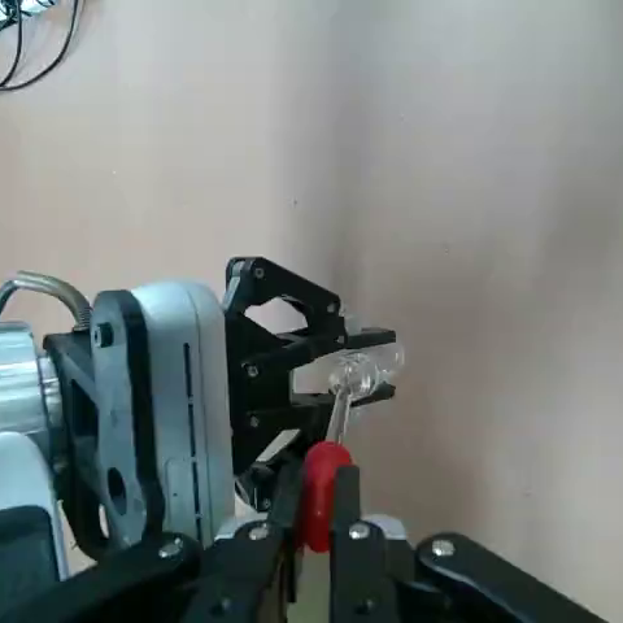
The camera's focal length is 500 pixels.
Say how far the tool tip is from the red dropper at (321, 491). Give it in inches.
About 0.6 inches.
